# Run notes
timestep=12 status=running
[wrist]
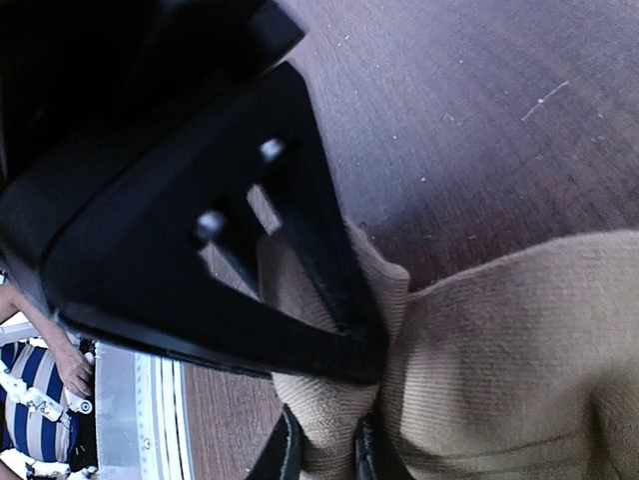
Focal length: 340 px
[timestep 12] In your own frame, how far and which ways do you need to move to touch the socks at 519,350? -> Right by 42 mm, up by 38 mm and back by 14 mm.
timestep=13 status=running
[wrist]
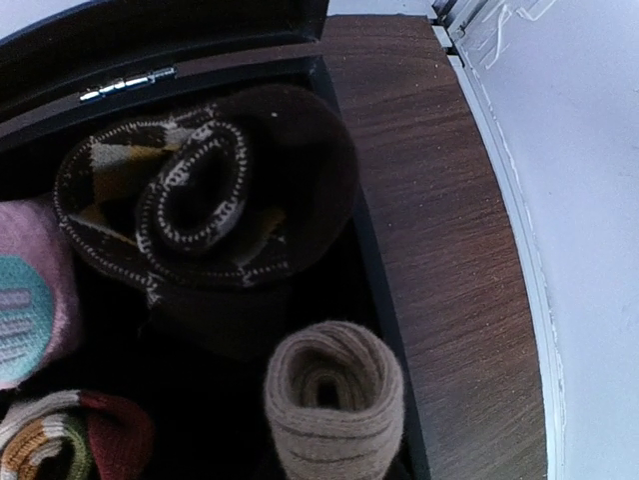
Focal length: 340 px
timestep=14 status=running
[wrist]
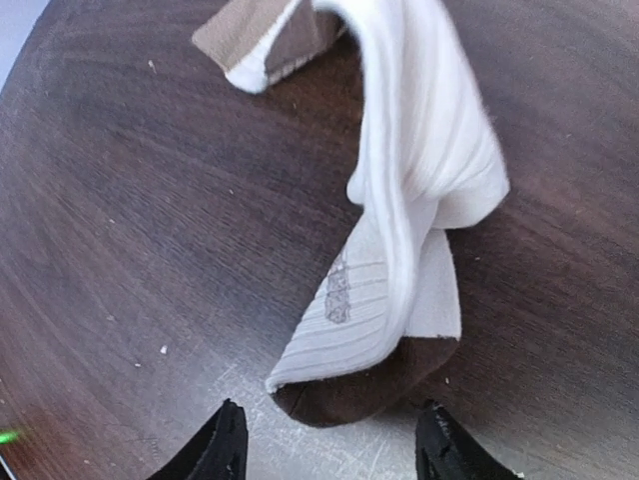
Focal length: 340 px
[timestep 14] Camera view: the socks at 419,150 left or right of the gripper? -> Right.
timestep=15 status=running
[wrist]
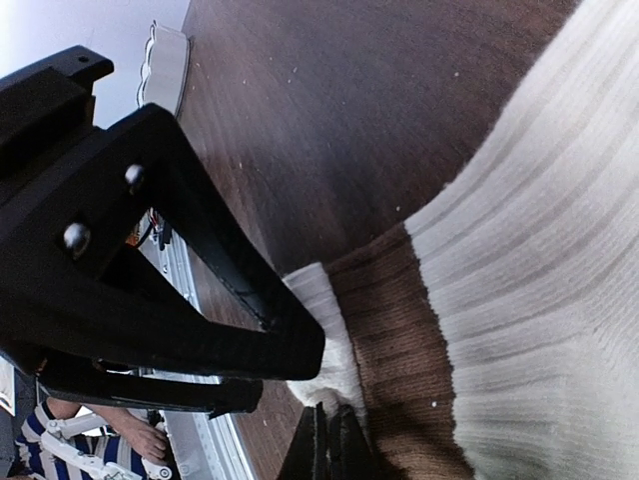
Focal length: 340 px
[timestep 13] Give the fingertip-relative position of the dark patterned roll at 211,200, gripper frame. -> Left by 27 mm, up by 65 mm and forward by 8 mm.
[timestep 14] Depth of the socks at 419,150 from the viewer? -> 61 mm.
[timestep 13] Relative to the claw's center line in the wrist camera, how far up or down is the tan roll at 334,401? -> Up by 21 mm.
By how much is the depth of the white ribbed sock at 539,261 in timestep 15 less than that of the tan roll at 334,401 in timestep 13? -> 21 mm.
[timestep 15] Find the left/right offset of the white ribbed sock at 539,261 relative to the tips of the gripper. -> Right by 38 mm.
